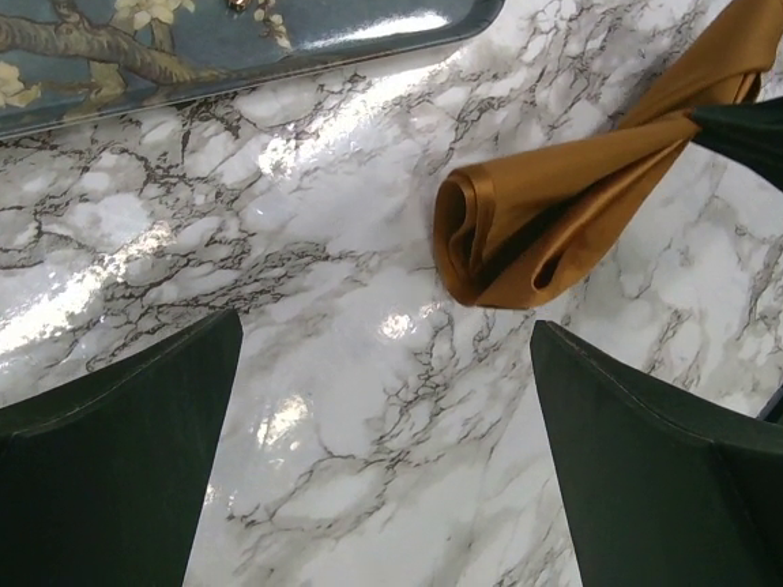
Operator: How far are the fingers' ends from the floral tray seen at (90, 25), in cm? Reply in plain English.
Robot: Straight-line range from the fingertips to the floral tray: 18.8 cm.
